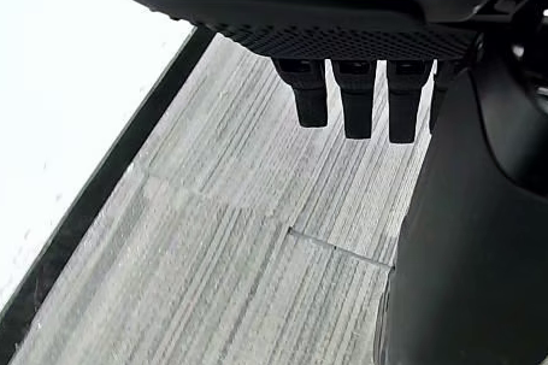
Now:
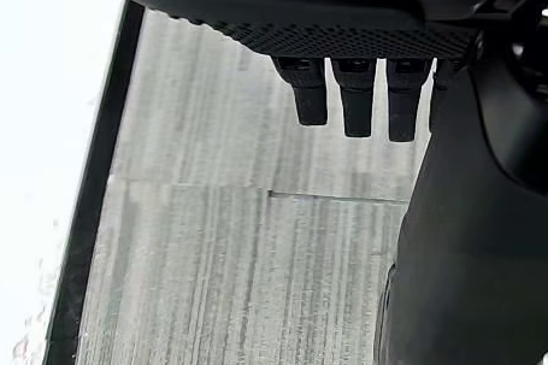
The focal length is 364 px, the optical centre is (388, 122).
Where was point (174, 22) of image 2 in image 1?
hidden
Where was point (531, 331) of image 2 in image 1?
on the gripper
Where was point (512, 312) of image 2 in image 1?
on the gripper
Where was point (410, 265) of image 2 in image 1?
on the gripper
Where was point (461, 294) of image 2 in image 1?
on the gripper
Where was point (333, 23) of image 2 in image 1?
on the gripper
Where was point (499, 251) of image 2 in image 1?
on the gripper
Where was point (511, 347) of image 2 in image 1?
on the gripper
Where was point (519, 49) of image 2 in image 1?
on the gripper
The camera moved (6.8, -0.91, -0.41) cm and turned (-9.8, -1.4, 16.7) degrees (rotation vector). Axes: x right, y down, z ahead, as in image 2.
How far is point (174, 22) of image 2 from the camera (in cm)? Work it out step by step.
In image 1: hidden, so can't triangulate
Estimated depth ≈ 48.6 cm
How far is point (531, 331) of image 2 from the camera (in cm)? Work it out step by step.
In image 1: it moves with the camera, so can't triangulate
Estimated depth ≈ 7.0 cm
